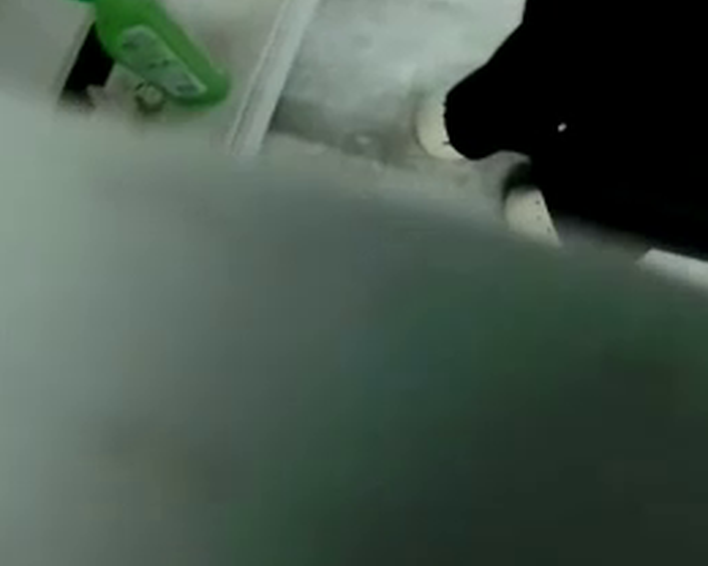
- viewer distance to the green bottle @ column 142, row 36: 13.5 inches
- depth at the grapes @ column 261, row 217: No grapes in view
